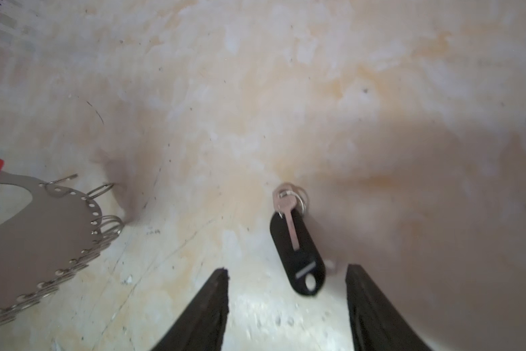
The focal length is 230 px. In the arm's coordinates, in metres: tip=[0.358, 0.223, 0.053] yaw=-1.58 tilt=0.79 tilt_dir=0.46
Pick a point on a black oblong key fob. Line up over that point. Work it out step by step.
Black oblong key fob: pixel (297, 253)
Where the gripper would land: (306, 270)
Gap right in the image ≈ -0.005 m
Gap up in the image ≈ 0.007 m
Image right, in the arm's axes = (cos(yaw), sin(yaw)) = (cos(-1.58), sin(-1.58)) = (-0.009, -1.000)
Image up, in the arm's axes = (-sin(yaw), cos(yaw)) = (1.000, -0.009)
Move = gap right * image right + gap up * image up = -0.005 * (-0.009, -1.000) + 0.007 * (1.000, -0.009) = (0.007, 0.005) m
New position = tip + move = (0.358, 0.223) + (0.007, 0.005) = (0.365, 0.228) m
Distance to move = sqrt(0.007^2 + 0.005^2) = 0.009 m
Lined up already (within 0.02 m)? 0.009 < 0.02, so yes
